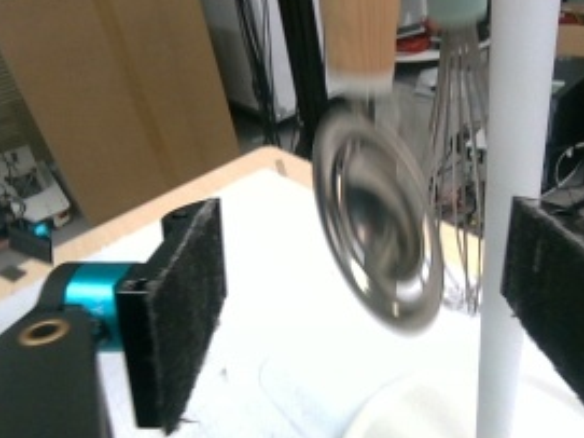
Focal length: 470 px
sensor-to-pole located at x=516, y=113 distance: 15 centimetres.
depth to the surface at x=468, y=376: 36 centimetres.
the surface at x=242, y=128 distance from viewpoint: 254 centimetres.
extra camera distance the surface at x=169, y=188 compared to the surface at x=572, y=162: 57 centimetres.
